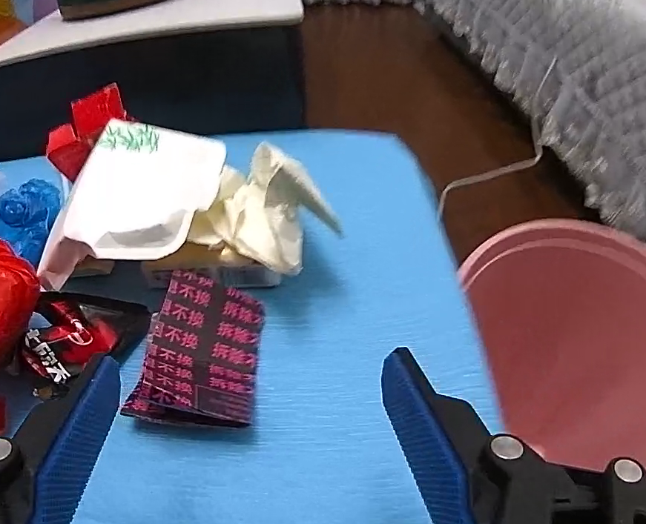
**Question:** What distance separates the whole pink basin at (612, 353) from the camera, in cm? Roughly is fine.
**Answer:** about 36 centimetres

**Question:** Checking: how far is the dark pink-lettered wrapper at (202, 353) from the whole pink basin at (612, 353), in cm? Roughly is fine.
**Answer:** about 37 centimetres

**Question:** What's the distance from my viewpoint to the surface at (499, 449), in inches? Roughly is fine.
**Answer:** about 3 inches

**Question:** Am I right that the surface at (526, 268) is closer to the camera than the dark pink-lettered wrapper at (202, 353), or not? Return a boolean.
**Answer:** false

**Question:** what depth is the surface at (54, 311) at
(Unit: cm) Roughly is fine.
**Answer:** about 20 centimetres

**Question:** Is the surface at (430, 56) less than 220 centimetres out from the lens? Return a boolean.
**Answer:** true

